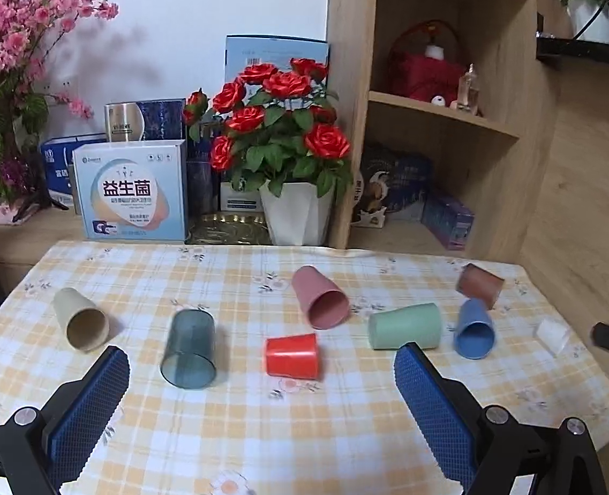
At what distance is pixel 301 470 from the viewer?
0.299 metres

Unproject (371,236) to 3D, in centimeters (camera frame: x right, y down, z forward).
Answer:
(18.5, -3.1, 88.8)

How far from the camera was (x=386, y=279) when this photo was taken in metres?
0.663

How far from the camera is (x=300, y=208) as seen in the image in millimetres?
663

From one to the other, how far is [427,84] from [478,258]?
0.475m

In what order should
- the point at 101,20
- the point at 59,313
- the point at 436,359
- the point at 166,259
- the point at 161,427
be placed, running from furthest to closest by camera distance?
the point at 101,20, the point at 166,259, the point at 436,359, the point at 59,313, the point at 161,427

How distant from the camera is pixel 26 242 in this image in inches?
25.87

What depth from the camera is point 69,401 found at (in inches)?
2.57

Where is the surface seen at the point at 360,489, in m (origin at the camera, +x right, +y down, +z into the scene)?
(0.070, 0.257, 0.282)

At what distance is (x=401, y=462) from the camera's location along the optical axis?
0.314m

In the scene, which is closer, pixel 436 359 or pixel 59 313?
pixel 59 313

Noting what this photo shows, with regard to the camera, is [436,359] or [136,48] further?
[136,48]

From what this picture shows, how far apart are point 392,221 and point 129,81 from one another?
35.63 inches

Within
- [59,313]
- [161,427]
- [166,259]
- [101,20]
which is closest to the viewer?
[161,427]

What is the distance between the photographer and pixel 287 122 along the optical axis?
21.86 inches

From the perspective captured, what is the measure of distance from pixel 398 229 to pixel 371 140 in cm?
27.6

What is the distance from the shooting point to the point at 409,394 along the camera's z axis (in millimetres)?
103

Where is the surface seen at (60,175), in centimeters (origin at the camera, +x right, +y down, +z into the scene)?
(-73.8, -23.0, 79.3)

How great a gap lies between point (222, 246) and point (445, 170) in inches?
29.07

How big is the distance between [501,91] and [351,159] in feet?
1.584

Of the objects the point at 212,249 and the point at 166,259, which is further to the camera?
the point at 212,249

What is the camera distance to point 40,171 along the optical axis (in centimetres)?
76.9

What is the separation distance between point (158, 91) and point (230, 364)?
2.630 feet
